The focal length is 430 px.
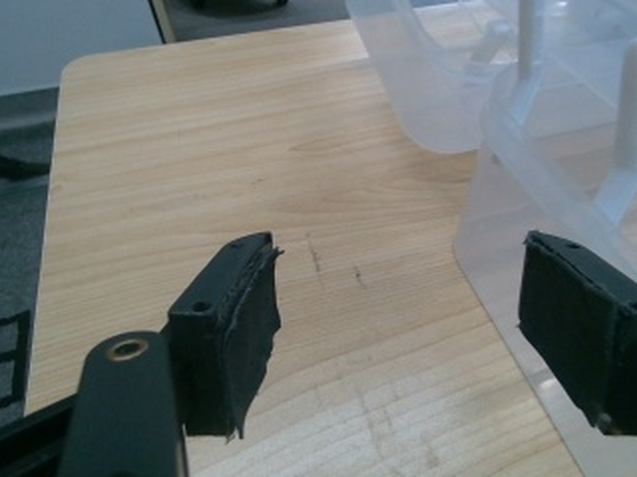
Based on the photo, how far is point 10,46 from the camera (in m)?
1.211

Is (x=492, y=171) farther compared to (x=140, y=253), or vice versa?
(x=140, y=253)

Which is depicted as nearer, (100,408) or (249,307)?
(100,408)

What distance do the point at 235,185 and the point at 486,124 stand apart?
0.173 meters

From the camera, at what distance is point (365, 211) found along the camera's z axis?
0.278m

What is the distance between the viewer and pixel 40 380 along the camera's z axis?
0.218 m

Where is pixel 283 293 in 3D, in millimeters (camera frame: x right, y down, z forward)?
(-19, 30, 243)

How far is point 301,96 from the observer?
1.180ft

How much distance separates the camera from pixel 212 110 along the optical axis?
351mm

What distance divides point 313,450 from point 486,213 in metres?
0.137

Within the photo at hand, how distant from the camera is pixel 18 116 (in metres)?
1.328

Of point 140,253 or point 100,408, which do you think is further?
point 140,253

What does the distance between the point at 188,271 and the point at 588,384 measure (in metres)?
0.219

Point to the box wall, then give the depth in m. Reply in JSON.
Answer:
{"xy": [570, 199], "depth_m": 0.145}

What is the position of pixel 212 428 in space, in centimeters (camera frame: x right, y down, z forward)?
(-1.8, 3.3, 7.6)

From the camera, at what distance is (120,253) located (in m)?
0.265

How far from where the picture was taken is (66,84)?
37.7 cm

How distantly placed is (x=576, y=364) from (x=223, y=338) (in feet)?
0.213
